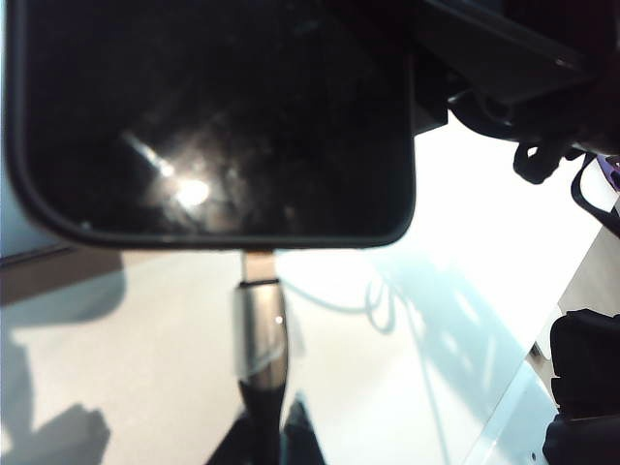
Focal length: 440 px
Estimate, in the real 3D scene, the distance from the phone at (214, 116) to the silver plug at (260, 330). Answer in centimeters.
The distance is about 3.9 cm.
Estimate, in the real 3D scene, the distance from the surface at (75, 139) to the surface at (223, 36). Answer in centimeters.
The distance is about 3.2 cm.
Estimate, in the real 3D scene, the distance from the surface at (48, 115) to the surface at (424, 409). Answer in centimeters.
The distance is about 25.9 cm.
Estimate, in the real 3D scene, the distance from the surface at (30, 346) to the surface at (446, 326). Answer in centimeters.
The distance is about 25.4 cm.
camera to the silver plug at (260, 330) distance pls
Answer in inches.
Around 3.2 in.
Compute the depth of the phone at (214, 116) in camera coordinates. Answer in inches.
Roughly 3.0 in.
